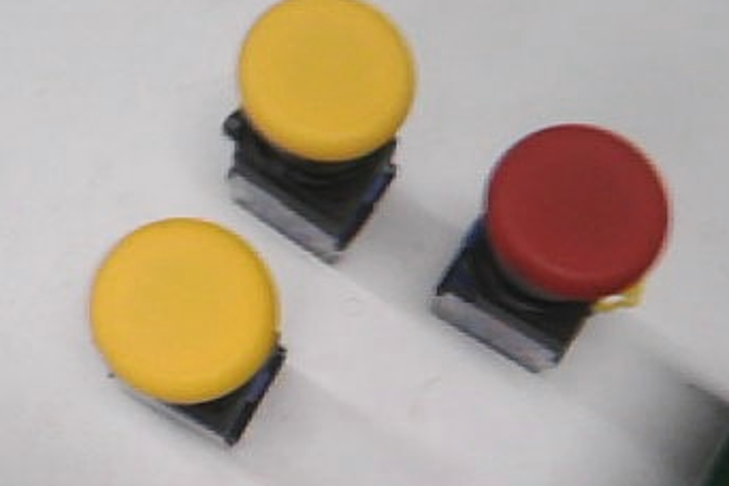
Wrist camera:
Query: If the camera panned left, would the red button @ (x=576, y=207)'s distance from the centre of the view grow?
Result: yes
Query: Does nudging the red button @ (x=576, y=207) on its right side, as the camera sees it, move it closer or farther, relative to the yellow button @ (x=327, y=65)?
Result: closer
Query: In top-left-origin pixel coordinates, would checking whether the y of the yellow button @ (x=327, y=65) exceeds the y of the red button @ (x=576, y=207) return true?
Result: no
